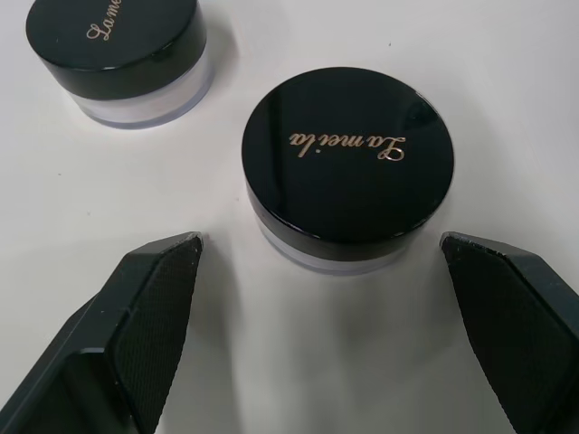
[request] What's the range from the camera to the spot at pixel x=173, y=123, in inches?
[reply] 4.9
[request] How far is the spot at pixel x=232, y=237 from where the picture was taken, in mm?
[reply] 105
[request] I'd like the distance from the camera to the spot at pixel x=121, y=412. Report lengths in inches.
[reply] 2.4
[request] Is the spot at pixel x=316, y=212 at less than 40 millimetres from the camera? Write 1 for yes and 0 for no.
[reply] 0
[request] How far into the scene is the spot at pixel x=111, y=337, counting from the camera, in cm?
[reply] 5.6
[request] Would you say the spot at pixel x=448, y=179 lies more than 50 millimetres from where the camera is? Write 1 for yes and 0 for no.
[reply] 1
